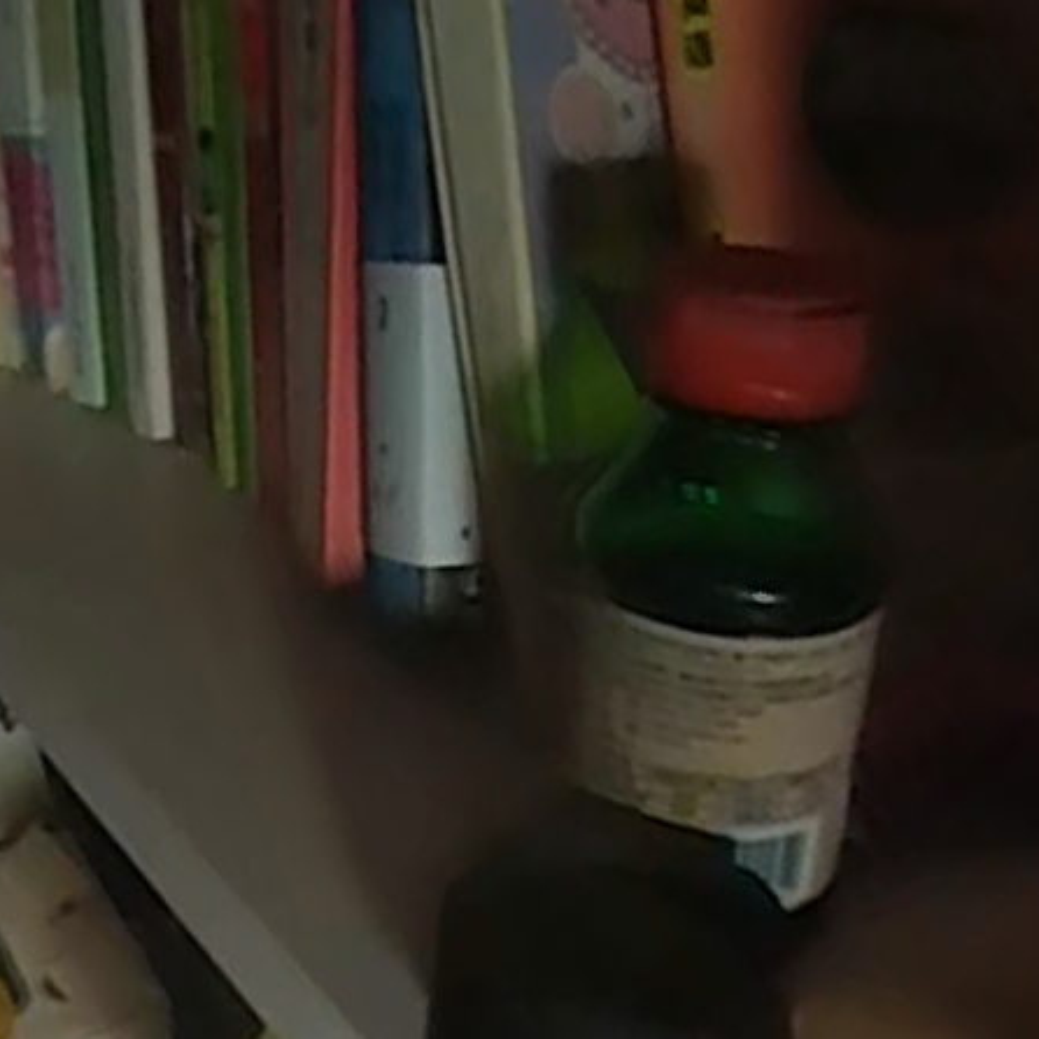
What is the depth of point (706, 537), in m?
0.220
